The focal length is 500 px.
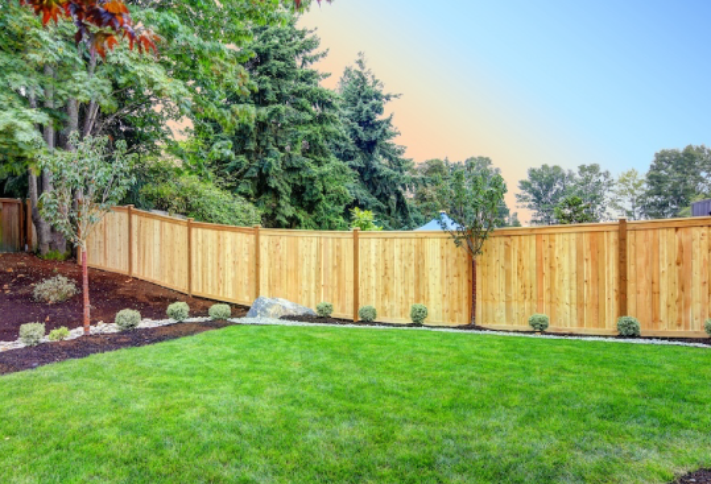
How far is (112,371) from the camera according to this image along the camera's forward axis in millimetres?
3996

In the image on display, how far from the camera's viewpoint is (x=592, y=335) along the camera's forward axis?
6266 millimetres

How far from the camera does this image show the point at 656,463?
2.45m

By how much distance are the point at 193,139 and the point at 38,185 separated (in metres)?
3.49

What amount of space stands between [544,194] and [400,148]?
13995 millimetres

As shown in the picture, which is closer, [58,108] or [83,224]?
[83,224]

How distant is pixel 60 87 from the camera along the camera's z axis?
24.5 ft

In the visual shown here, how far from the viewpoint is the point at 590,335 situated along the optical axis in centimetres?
627

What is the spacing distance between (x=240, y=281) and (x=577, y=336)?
17.0ft

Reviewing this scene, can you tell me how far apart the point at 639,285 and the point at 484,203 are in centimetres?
203

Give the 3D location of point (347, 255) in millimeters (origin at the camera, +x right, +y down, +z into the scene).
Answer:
(-139, 213, 7876)

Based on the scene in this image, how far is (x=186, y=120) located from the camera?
12.6 m

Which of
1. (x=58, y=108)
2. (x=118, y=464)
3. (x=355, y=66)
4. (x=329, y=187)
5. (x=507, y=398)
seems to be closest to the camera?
(x=118, y=464)

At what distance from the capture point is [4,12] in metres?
6.72

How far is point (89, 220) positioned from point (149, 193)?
499 centimetres

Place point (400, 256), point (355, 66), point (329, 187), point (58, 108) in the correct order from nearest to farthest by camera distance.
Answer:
point (400, 256) → point (58, 108) → point (329, 187) → point (355, 66)

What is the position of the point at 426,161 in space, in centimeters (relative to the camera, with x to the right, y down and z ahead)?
(365, -418, 2631)

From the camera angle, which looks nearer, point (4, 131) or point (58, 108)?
point (4, 131)

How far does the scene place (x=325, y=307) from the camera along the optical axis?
763 centimetres

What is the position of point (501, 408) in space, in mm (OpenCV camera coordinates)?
(934, 1071, 3252)

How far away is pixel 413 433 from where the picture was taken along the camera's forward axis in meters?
2.76

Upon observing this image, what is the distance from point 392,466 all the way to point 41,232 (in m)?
10.0

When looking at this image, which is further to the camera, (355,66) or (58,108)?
(355,66)
